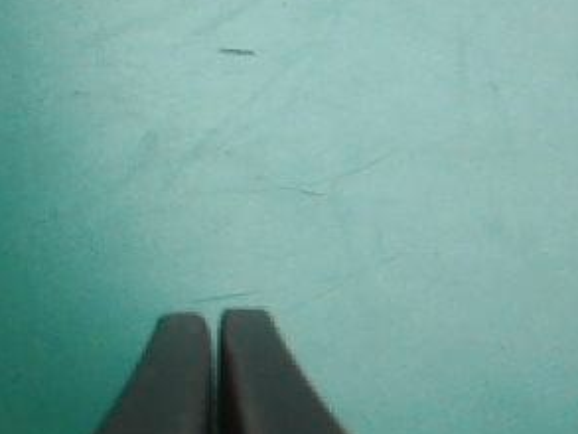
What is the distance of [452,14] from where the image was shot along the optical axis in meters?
0.244

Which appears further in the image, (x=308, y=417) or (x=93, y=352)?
(x=93, y=352)

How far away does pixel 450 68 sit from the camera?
24.3 centimetres

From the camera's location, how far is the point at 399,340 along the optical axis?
9.36 inches

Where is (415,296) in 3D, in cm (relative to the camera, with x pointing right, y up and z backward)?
(3.0, -1.9, -23.9)

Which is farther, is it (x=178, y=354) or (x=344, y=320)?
(x=344, y=320)

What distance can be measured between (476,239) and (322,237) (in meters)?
0.038

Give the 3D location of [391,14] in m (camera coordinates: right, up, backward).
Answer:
(0.025, 0.050, -0.241)

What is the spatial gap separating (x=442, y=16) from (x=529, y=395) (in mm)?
94

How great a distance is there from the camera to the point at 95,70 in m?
0.225

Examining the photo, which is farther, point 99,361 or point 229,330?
point 99,361

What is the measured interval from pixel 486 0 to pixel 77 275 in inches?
4.77

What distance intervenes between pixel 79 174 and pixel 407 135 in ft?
0.262

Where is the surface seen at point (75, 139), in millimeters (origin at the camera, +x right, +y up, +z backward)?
(-49, 18, -223)

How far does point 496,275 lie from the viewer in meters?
0.243

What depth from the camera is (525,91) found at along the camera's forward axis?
0.247 metres

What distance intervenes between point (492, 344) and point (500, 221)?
0.029 m

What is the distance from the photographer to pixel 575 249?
0.248 m

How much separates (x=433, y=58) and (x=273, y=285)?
0.225 ft

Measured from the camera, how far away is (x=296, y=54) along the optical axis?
23.5 centimetres

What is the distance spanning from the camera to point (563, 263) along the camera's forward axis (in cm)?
24.7
